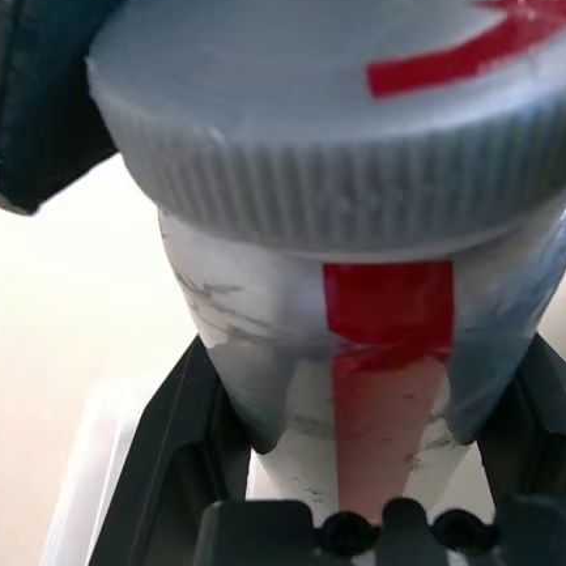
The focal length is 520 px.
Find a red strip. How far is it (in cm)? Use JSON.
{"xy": [392, 310], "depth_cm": 5.8}
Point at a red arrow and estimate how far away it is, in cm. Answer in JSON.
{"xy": [537, 12], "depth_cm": 4.8}
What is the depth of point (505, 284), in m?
0.060
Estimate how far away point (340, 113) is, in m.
0.046
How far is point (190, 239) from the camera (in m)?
0.061
